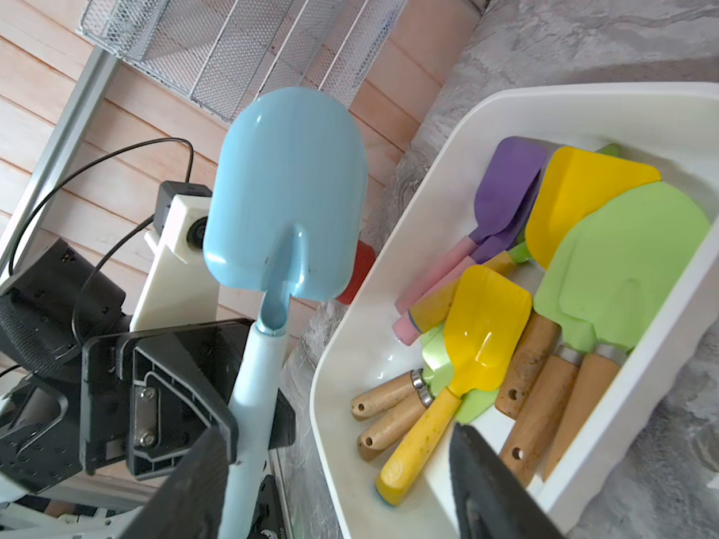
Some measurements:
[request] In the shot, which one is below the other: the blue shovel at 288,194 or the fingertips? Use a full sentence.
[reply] The fingertips appear below the blue shovel at 288,194 in the shot.
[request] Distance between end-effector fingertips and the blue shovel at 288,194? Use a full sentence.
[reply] Measured from the fingertips, the blue shovel at 288,194 is 3.5 in away.
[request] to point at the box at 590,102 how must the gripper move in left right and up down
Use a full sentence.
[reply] For a straight-on approach to the box at 590,102, shift the end effector 7.2 in to the right and 1.5 in up.
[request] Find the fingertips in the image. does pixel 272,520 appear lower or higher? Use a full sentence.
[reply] Pixel 272,520 is lower in the image.
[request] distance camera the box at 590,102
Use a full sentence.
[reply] The range from the camera to the box at 590,102 is 11.2 in.
